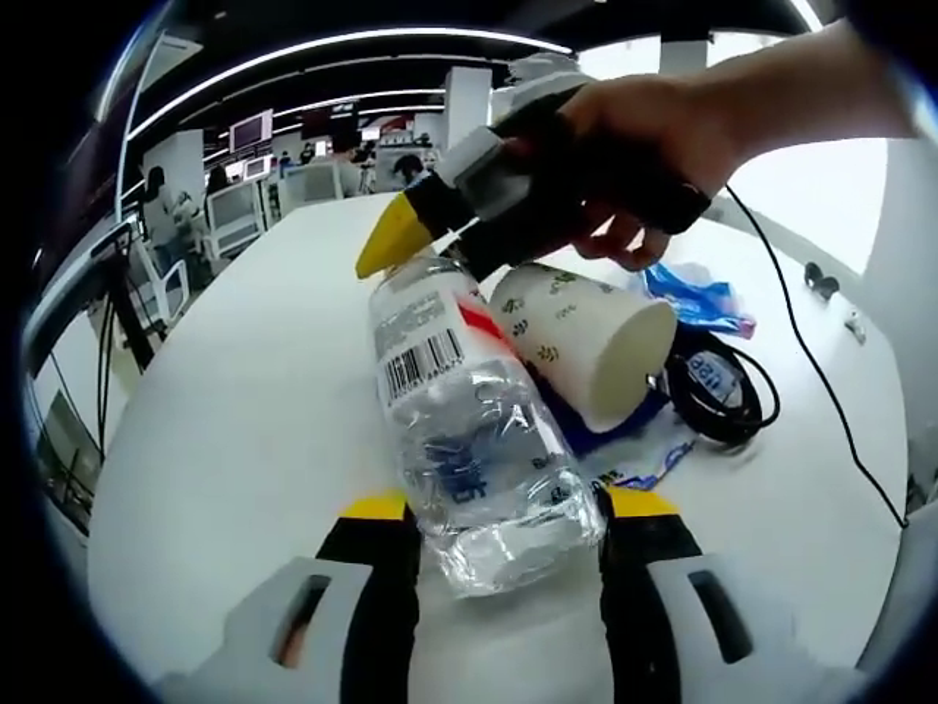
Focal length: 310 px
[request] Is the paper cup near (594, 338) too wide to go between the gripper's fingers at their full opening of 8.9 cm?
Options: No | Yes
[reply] No
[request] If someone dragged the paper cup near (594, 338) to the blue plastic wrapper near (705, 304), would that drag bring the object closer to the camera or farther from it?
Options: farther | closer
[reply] farther
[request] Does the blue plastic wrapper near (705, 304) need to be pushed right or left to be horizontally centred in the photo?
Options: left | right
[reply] left
